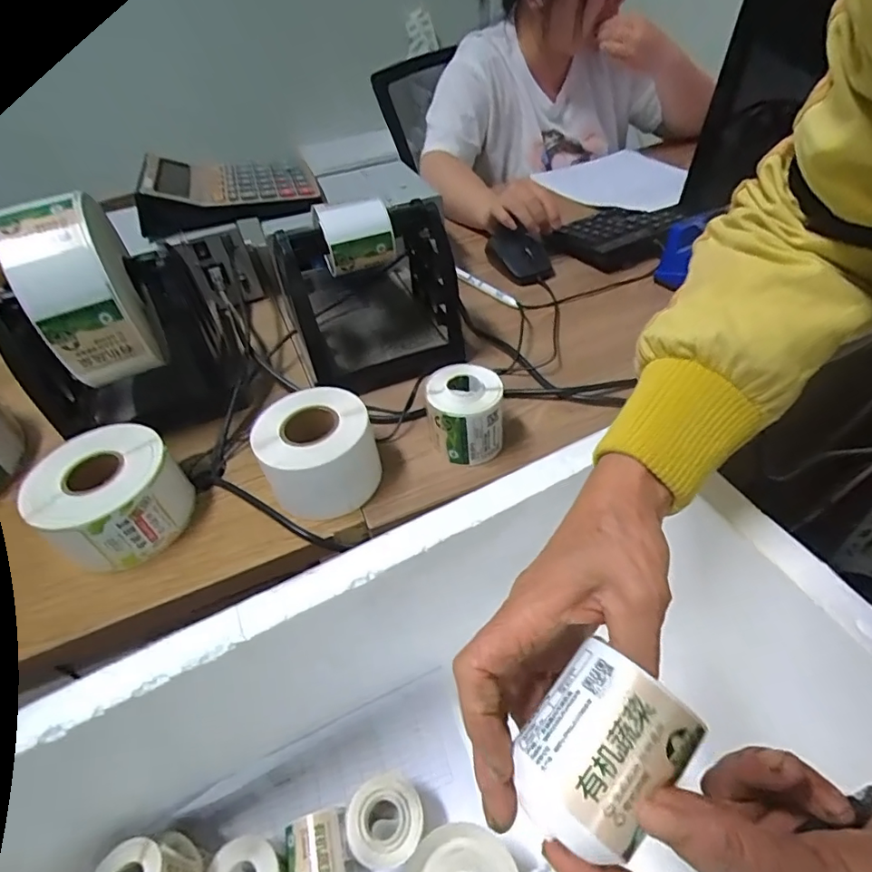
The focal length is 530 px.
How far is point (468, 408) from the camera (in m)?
0.403
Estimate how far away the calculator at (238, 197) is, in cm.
58.6
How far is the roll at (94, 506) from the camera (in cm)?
39.7
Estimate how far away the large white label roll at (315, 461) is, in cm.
41.3
